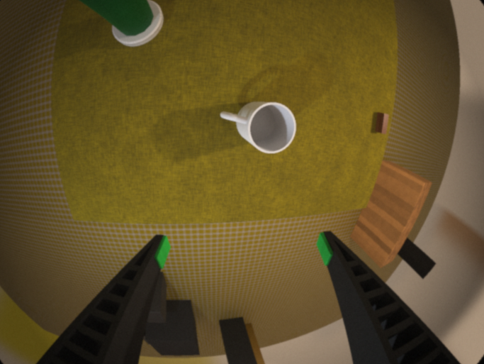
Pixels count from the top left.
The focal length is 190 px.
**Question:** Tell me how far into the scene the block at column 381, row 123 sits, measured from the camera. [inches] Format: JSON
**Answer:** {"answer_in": 15.1}

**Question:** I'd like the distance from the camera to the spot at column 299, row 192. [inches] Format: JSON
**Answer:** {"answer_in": 16.8}

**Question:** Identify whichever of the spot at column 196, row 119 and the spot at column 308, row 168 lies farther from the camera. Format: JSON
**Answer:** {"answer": "spot at column 308, row 168"}

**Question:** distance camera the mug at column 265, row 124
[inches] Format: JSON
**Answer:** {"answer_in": 13.2}

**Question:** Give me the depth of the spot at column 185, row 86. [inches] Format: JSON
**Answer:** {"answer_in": 10.9}

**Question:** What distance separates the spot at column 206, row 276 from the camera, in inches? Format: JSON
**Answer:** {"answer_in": 56.8}

